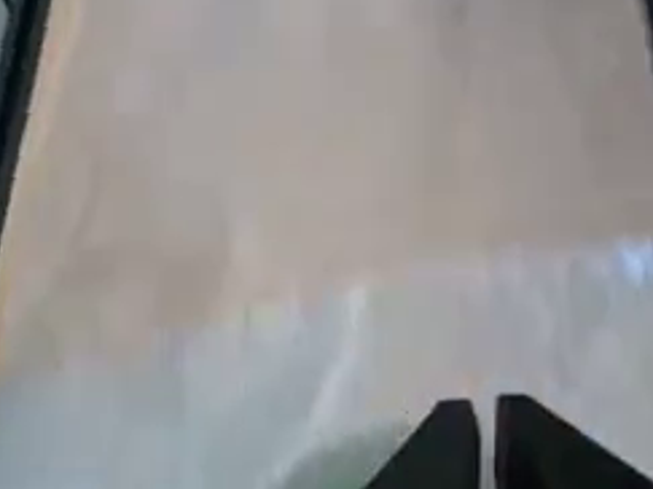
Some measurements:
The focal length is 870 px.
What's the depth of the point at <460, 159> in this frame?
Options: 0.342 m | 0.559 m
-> 0.342 m
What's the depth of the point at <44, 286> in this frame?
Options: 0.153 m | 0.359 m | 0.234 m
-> 0.359 m
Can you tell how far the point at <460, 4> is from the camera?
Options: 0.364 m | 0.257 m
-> 0.364 m
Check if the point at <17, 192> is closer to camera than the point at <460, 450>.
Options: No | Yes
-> No
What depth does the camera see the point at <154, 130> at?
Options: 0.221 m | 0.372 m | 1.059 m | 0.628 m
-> 0.372 m
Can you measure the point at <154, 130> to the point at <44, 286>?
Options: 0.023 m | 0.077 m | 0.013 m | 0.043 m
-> 0.077 m
